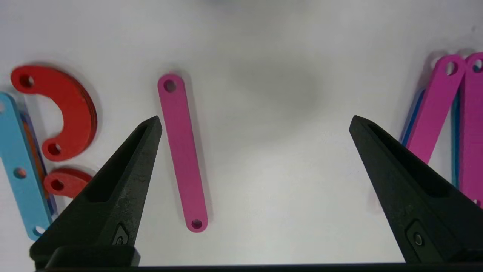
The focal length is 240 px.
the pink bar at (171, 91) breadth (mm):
19
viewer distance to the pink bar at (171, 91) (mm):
178
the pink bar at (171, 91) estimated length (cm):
13
